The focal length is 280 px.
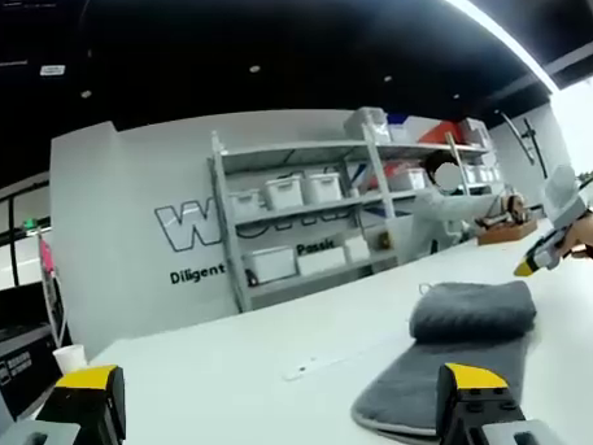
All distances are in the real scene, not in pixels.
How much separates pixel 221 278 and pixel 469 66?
163.43 inches

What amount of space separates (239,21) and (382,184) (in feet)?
6.362

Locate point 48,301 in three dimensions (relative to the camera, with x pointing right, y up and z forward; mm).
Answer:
(-2153, -631, 1589)

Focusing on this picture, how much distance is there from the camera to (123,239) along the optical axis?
222.0cm

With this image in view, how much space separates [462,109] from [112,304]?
19.122 feet

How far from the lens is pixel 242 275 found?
6.572 ft

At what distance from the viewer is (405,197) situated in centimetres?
298.2

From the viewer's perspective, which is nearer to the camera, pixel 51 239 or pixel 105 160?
pixel 51 239

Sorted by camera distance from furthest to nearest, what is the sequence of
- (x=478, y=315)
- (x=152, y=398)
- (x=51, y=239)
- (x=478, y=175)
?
(x=478, y=175), (x=51, y=239), (x=152, y=398), (x=478, y=315)

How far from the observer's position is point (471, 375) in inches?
3.16

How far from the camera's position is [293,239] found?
284.7 cm

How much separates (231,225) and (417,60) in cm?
282.8

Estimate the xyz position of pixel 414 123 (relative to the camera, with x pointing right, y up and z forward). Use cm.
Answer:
(193.5, 163.8, 401.8)

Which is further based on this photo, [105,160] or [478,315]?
[105,160]

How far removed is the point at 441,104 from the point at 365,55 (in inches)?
82.12

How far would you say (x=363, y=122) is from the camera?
2844 millimetres

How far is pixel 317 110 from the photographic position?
3323 millimetres

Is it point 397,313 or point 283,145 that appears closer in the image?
point 397,313

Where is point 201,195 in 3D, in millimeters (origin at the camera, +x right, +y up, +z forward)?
(-929, 281, 2602)

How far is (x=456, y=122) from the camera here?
14.731 ft

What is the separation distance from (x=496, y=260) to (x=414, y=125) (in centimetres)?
391.4

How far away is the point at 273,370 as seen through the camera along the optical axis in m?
0.389

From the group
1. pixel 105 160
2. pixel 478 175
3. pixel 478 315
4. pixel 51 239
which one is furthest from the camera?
pixel 478 175
